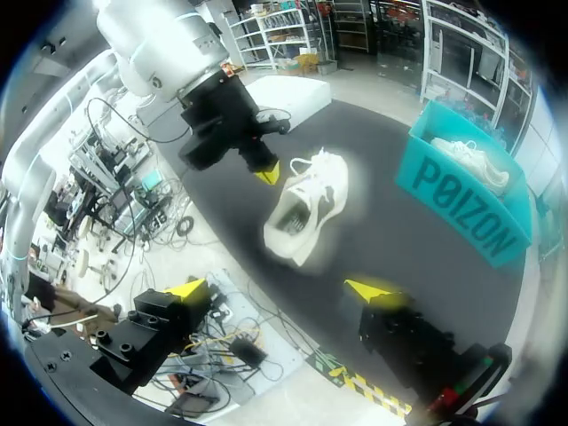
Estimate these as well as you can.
> Is the camera closer to point (373, 94) than to point (201, 272)? Yes or no?
no
> Depth to point (219, 142), please.
Roughly 17.9 cm from the viewpoint.
> Which sits further from the lens, point (211, 274) or point (279, 70)?
It's point (279, 70).
> Need depth of point (414, 225) from the camera.
That's 34.4 cm.
